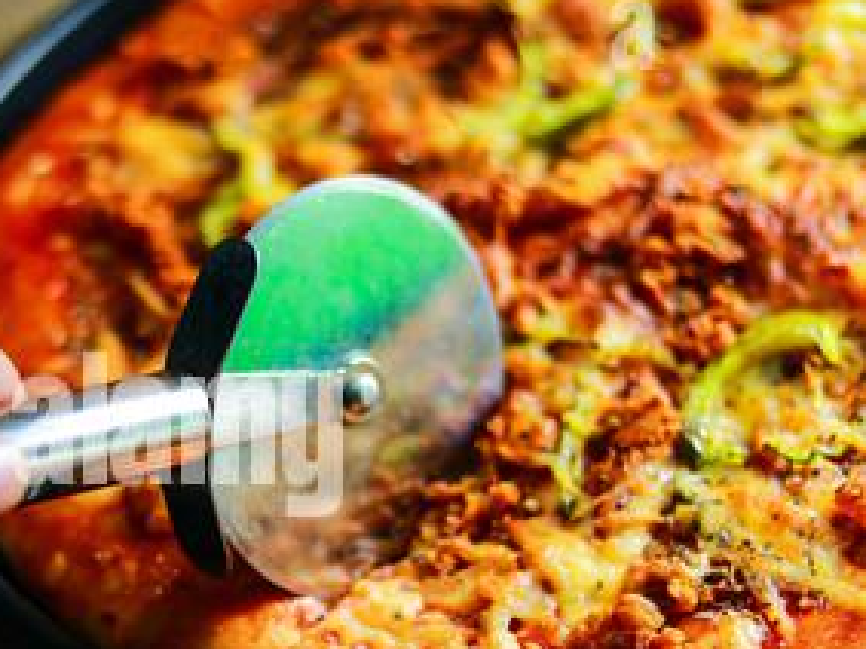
Test: the pizza cutter width greater than 3.4 in? (Y/N)

N

I'd like the distance from the camera to the stainless steel handle at pixel (x=108, y=433). Measure in inches. A rough figure will do.

17 in

Based on this photo, what's the distance between the pizza topping at pixel (x=735, y=365) and the pizza cutter at pixel (x=295, y=387) (inches)? A rough figure will do.

3 in

